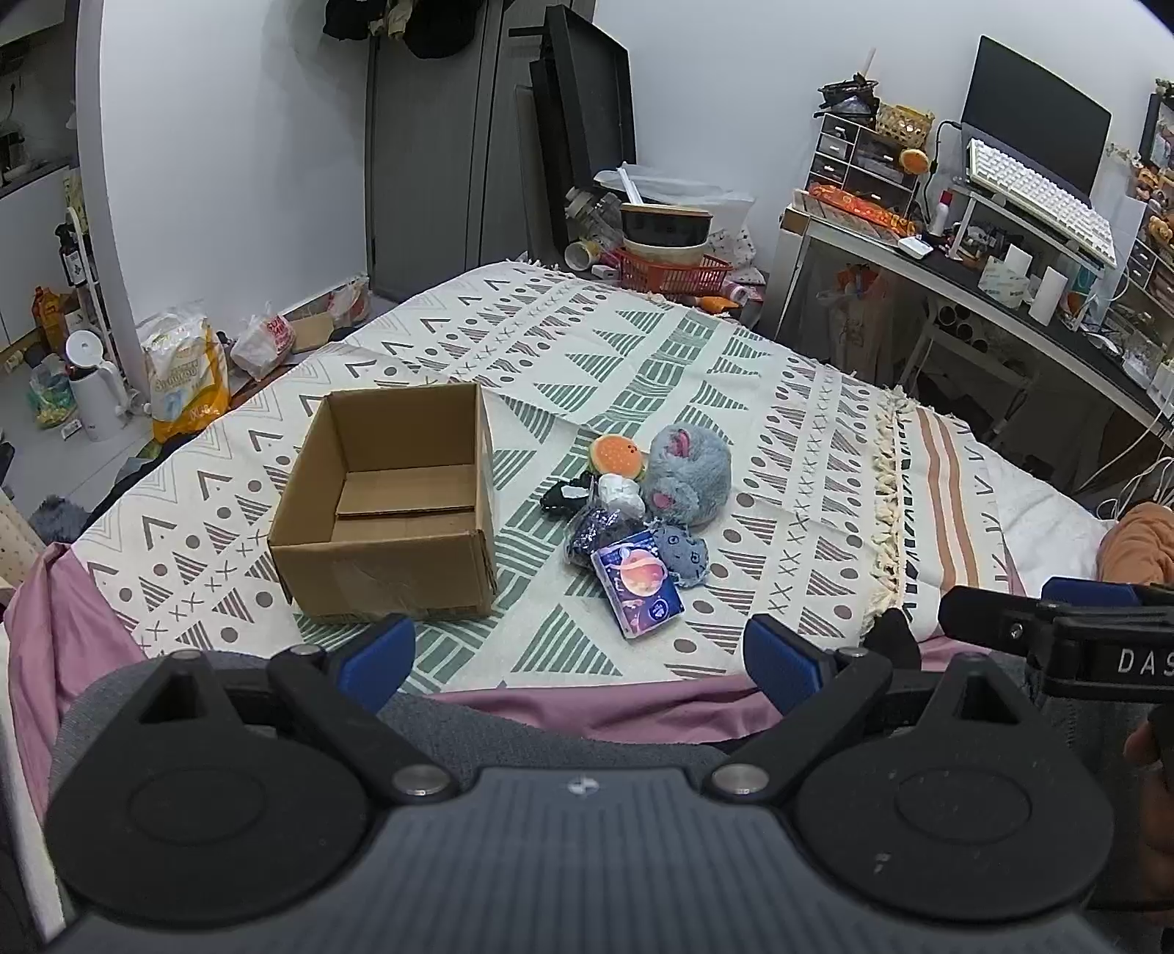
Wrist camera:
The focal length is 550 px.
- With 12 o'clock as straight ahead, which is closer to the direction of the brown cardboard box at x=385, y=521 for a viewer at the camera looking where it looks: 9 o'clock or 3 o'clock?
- 9 o'clock
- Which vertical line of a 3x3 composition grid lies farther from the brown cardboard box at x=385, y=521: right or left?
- right
